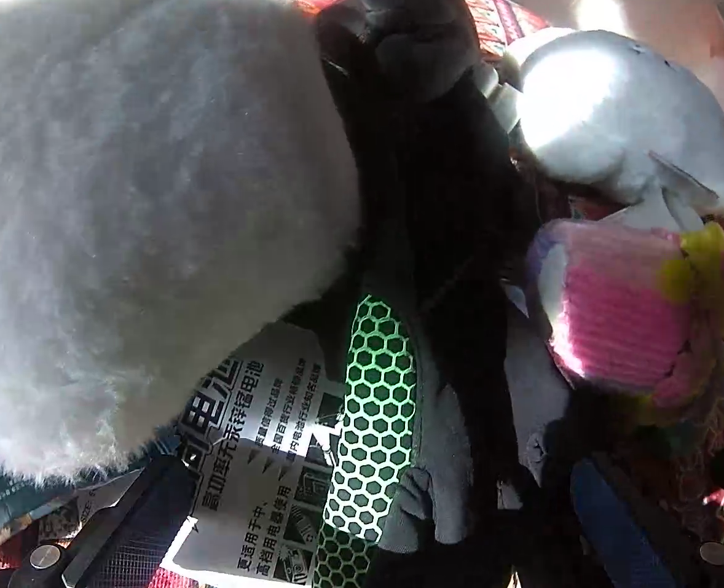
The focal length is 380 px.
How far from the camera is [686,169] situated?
0.111 m

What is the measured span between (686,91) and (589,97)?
0.153ft

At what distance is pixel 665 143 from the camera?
0.111 metres

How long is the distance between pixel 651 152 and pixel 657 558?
139 millimetres

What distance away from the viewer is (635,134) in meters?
0.115

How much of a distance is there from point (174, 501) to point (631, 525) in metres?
0.110

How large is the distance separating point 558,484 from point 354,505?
0.056 m

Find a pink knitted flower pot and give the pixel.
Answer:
(619, 305)

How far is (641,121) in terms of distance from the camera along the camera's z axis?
0.368 feet

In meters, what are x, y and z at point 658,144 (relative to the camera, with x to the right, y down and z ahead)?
(0.114, -0.061, 0.112)

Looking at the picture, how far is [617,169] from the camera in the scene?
4.96 inches

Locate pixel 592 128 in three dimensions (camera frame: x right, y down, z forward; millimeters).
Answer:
(87, -65, 122)

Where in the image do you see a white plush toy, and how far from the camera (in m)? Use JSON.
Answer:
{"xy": [619, 115], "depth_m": 0.115}

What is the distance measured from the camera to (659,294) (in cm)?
8.6

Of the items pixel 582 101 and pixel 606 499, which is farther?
pixel 582 101

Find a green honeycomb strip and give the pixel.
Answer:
[373,434]

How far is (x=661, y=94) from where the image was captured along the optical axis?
10.5cm

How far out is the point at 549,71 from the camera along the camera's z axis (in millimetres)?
126

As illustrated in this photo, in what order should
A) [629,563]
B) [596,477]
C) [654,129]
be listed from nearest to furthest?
[629,563]
[596,477]
[654,129]

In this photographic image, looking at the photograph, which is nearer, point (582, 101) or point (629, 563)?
point (629, 563)
